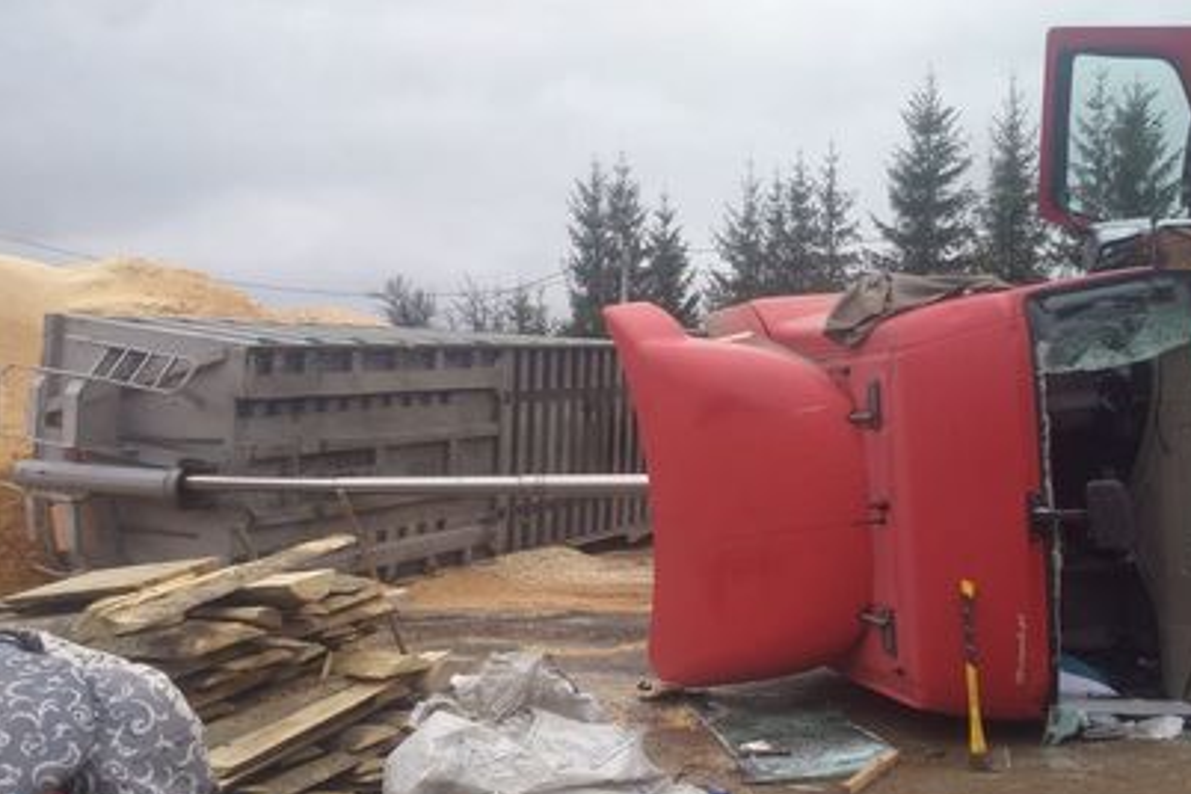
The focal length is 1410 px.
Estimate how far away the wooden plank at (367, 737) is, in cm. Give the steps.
Opposite edges: (338, 740), (401, 734)
Physical size ≈ 26.3 cm
Size in the image = √((401 − 338)² + (740 − 734)²) = 63 px
Depth = focal length × physical size / size in the image = 1410 × 26.3 / 63 = 588.6 cm
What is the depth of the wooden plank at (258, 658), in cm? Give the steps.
Opposite edges: (212, 663), (295, 650)
Physical size ≈ 34.3 cm
Size in the image = √((295 − 212)² + (663 − 650)²) = 84 px
Depth = focal length × physical size / size in the image = 1410 × 34.3 / 84 = 575.7 cm
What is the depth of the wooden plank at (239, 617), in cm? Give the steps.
Opposite edges: (195, 613), (281, 627)
Physical size ≈ 35.4 cm
Size in the image = √((281 − 195)² + (627 − 613)²) = 87 px
Depth = focal length × physical size / size in the image = 1410 × 35.4 / 87 = 573.7 cm
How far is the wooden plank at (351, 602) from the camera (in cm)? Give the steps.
Opposite edges: (308, 608), (382, 596)
Physical size ≈ 33.4 cm
Size in the image = √((382 − 308)² + (608 − 596)²) = 75 px
Depth = focal length × physical size / size in the image = 1410 × 33.4 / 75 = 627.9 cm
